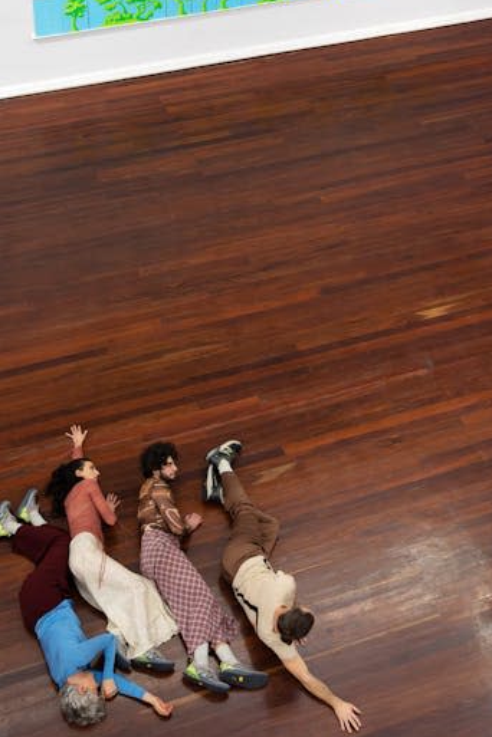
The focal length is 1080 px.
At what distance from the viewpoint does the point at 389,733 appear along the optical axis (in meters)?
3.35

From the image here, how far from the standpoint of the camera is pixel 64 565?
12.2ft

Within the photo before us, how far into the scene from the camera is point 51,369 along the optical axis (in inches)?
175

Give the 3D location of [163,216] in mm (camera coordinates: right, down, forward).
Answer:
(-395, -728, 5125)

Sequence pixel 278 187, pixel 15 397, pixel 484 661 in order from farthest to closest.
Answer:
pixel 278 187, pixel 15 397, pixel 484 661

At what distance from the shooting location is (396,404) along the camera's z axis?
4.29 m

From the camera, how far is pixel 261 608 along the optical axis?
3515mm

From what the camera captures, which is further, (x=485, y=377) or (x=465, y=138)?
(x=465, y=138)

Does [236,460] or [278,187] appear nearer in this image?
[236,460]

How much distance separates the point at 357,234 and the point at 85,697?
2575 millimetres

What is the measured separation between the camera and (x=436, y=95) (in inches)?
230

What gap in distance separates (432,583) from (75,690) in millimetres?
1252

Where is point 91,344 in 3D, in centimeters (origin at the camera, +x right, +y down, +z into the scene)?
(-65, -10, 455)

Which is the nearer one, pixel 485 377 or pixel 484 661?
pixel 484 661

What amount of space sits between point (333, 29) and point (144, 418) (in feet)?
9.77

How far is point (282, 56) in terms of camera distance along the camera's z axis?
6.09 metres

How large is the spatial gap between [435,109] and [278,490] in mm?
2682

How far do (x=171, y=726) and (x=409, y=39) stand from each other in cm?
434

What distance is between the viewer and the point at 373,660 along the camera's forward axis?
352 cm

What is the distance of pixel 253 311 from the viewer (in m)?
4.68

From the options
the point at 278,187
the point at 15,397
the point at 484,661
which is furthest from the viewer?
the point at 278,187

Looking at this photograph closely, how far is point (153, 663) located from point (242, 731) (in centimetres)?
36

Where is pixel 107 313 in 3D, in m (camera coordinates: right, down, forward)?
(-0.60, -0.24, 4.68)
